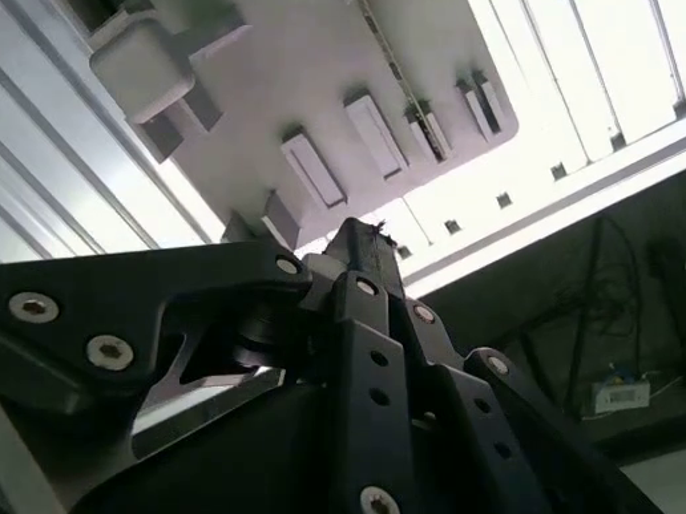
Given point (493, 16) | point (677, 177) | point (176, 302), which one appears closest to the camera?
point (176, 302)

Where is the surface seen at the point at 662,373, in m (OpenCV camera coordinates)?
(0.914, 0.335, 1.508)

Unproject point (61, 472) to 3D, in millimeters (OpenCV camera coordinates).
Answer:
(-35, 27, 63)

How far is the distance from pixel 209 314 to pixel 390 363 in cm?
3.5

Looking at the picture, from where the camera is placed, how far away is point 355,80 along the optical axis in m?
0.328

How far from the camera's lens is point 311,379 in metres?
0.101

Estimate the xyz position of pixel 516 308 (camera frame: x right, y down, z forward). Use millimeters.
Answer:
(460, 139, 1406)

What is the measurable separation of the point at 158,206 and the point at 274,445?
33.9 cm

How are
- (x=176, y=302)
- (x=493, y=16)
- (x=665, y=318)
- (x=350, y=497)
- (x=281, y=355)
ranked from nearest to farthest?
1. (x=350, y=497)
2. (x=176, y=302)
3. (x=281, y=355)
4. (x=493, y=16)
5. (x=665, y=318)

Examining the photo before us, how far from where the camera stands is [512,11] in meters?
0.316

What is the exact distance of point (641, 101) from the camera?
340 mm

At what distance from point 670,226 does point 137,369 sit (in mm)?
1471

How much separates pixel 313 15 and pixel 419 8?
6.1 cm

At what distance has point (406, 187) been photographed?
362mm

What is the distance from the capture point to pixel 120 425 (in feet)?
0.233

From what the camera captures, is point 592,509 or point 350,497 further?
point 592,509

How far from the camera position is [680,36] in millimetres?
322

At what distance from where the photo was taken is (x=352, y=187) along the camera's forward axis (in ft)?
1.188

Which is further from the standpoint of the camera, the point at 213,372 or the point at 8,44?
the point at 8,44

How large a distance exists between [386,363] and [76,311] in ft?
0.167

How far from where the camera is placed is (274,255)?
0.368 feet

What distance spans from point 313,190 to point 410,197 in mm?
71

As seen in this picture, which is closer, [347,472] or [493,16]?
[347,472]
